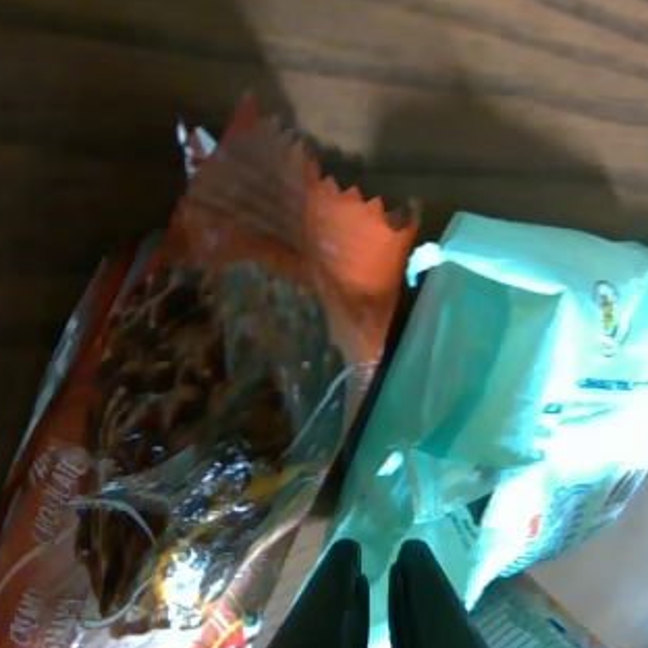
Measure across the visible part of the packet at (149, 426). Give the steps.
Actual size ≈ 3.3 cm
Edge pixels: (47, 382), (312, 498)
Apparent size = √((312 - 47)² + (498 - 382)²) = 289 px
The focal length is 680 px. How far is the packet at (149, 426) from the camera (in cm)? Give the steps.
Depth = focal length × actual size / apparent size = 680 × 3.3 / 289 = 7.8 cm
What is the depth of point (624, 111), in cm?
12.5
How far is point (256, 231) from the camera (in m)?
0.074
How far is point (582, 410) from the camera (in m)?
0.119
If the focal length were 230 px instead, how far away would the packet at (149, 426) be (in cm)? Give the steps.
Depth = focal length × actual size / apparent size = 230 × 3.3 / 289 = 2.6 cm
